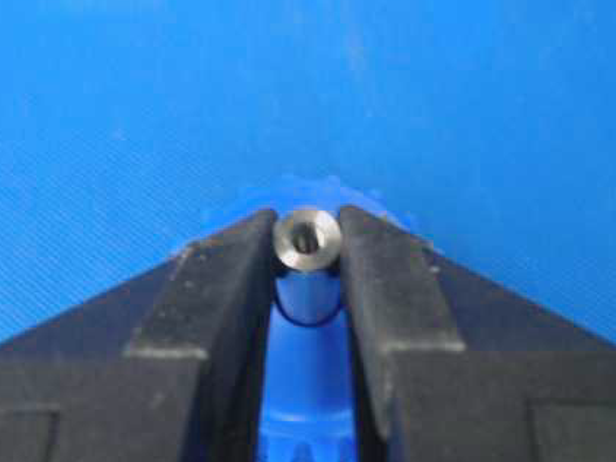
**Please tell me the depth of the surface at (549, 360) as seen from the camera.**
Seen from the camera, the surface at (549, 360) lies at a depth of 3.3 inches.

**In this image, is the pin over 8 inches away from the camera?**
no

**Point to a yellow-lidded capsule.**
This photo doesn't show any yellow-lidded capsule.

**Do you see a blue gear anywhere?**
yes

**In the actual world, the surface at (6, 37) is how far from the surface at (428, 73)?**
The surface at (6, 37) and the surface at (428, 73) are 4.4 inches apart.

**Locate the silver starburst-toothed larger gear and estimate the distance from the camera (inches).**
I can't tell, because I don't see any silver starburst-toothed larger gear.

